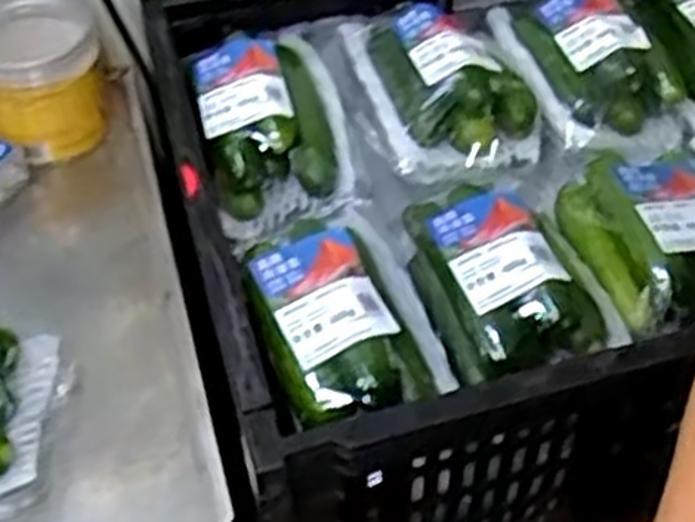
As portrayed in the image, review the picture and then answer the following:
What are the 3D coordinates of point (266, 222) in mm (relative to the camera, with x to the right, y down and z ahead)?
(-53, -26, 697)

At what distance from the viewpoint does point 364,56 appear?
75.0 cm

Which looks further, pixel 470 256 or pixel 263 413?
pixel 470 256

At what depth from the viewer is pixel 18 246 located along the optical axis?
0.700 m

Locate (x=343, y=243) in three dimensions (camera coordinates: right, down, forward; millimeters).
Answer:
(-2, -11, 601)

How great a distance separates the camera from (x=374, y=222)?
67.4 cm

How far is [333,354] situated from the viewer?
0.560m

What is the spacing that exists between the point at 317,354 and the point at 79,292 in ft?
0.663

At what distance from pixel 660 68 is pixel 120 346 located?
0.410 m

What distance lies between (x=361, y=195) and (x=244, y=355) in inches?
6.61

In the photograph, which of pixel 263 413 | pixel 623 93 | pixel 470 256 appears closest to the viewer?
pixel 263 413

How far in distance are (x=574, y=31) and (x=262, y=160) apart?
0.250 metres

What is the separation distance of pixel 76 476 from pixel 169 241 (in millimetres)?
175

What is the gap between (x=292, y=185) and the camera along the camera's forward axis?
0.699 m

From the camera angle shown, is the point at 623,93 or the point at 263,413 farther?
the point at 623,93

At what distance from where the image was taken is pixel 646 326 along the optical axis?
1.982ft

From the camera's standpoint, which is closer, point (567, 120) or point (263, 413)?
point (263, 413)

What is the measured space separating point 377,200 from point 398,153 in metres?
0.038

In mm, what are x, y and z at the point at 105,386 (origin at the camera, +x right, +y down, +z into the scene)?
(-143, 73, 636)

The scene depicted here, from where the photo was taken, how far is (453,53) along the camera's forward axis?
0.703 metres

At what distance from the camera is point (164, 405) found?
2.011ft

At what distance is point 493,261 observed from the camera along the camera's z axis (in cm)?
59.1

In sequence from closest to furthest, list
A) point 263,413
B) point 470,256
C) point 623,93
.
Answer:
point 263,413
point 470,256
point 623,93
